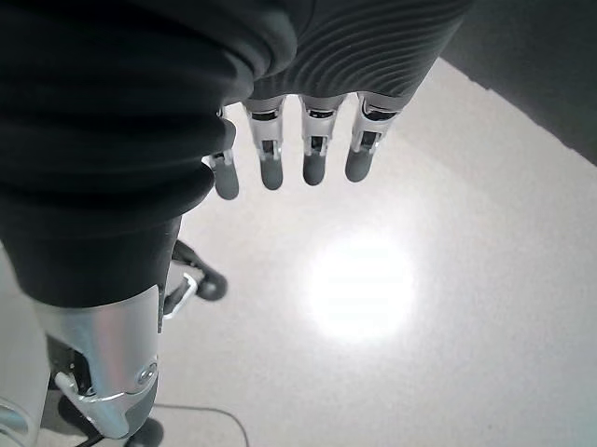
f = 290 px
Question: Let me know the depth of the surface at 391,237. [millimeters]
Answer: 578 millimeters

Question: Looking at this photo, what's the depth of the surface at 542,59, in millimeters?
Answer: 591 millimeters

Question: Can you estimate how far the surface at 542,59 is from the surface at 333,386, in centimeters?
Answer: 79.6 centimeters

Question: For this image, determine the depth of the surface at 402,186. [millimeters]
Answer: 575 millimeters

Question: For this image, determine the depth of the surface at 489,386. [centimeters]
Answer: 60.8 centimeters

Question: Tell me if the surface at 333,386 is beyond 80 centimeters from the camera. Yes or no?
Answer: no

